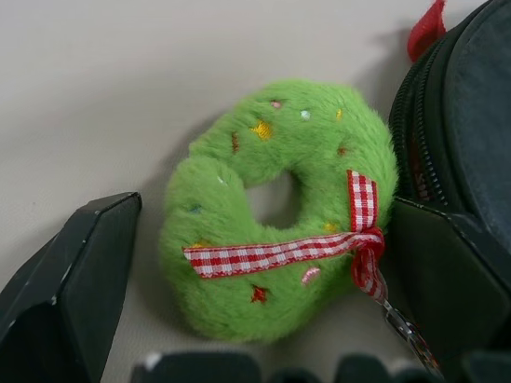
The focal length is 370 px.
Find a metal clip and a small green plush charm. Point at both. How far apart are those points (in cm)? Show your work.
Metal clip: at (396, 320), depth ~ 9.1 cm
Small green plush charm: at (248, 280), depth ~ 8.3 cm
Difference across the image ~ 3.9 cm
Depth difference = 9.1 - 8.3 = 0.8 cm
Distance = sqrt(difference across the image**2 + depth difference**2) = sqrt(3.9**2 + 0.8**2) = 4.0 cm
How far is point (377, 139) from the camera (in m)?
0.099
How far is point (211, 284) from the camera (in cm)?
8.2
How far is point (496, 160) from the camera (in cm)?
9.8
